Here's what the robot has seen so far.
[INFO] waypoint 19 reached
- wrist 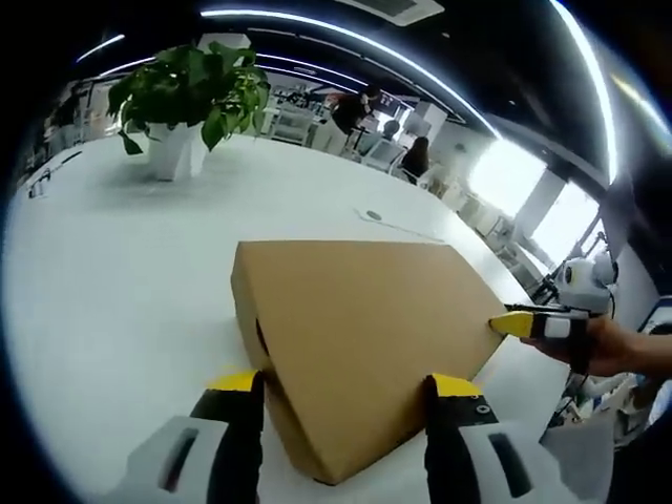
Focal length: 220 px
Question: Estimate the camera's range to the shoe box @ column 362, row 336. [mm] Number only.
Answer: 117

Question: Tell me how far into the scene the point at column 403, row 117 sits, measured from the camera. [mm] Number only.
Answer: 2670

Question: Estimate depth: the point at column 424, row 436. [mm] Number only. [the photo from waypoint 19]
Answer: 168

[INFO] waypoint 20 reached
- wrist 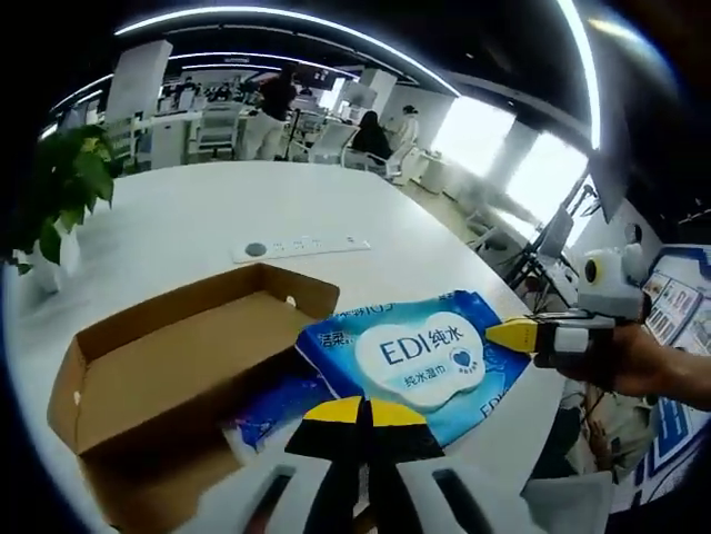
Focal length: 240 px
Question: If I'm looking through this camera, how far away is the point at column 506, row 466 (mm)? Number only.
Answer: 228

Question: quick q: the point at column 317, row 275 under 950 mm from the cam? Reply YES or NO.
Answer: YES

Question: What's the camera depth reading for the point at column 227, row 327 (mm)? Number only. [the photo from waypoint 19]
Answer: 185

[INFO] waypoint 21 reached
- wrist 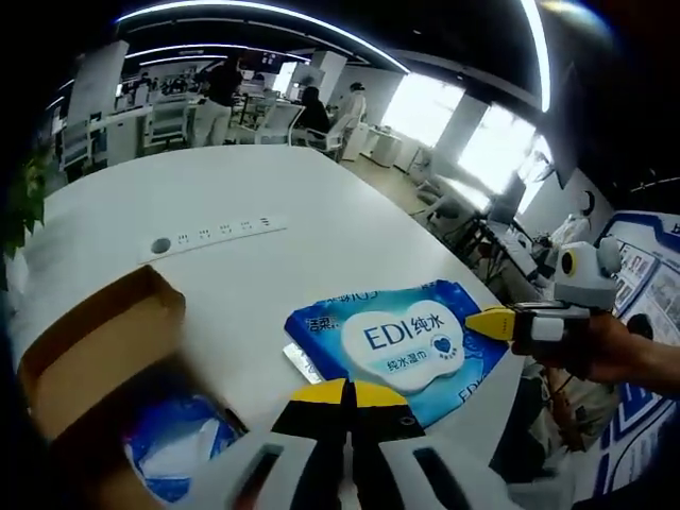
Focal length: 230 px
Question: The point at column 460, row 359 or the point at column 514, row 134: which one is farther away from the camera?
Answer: point at column 514, row 134

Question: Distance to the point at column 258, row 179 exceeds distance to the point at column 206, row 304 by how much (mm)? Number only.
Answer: 286

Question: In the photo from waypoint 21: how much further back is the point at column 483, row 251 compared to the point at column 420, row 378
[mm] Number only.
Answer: 1653

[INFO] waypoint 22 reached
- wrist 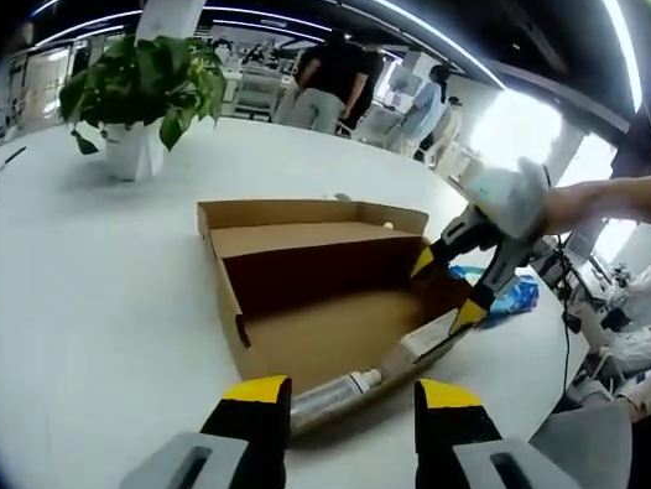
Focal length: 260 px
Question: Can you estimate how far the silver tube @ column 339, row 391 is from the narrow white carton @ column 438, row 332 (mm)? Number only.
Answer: 127

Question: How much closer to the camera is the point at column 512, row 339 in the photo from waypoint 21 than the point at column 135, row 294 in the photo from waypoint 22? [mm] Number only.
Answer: 95

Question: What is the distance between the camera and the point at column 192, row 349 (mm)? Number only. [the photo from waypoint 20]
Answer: 172

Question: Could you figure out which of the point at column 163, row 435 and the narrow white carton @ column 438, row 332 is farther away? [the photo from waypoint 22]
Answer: narrow white carton @ column 438, row 332

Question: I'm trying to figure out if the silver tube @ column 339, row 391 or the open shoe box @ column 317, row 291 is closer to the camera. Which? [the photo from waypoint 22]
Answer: silver tube

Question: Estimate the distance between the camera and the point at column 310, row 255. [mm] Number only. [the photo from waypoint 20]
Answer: 426

